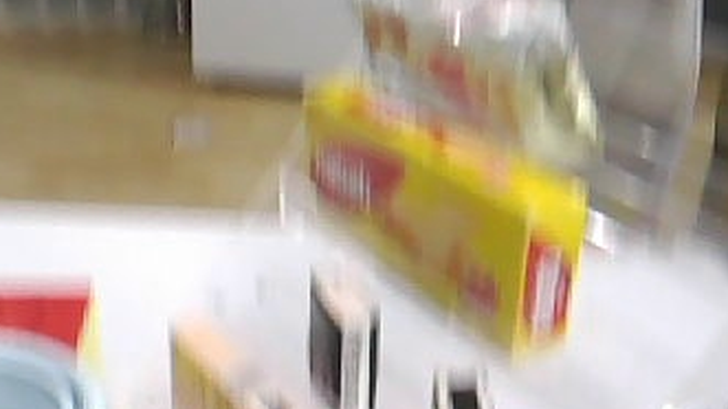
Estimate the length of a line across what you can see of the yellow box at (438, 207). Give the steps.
Actual span ≈ 8.2 cm
Opposite edges: (408, 275), (470, 137)
Span in the image = sqrt((470 - 408)^2 + (275 - 137)^2) = 151 px
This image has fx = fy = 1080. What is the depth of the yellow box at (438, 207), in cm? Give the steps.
Distance from the camera = focal length * actual span / span in the image = 1080 * 8.2 / 151 = 58.6 cm
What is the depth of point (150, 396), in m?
0.74
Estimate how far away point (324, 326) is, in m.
0.59
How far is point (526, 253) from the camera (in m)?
0.51
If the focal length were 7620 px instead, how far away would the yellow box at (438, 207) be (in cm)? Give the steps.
Distance from the camera = focal length * actual span / span in the image = 7620 * 8.2 / 151 = 413.8 cm
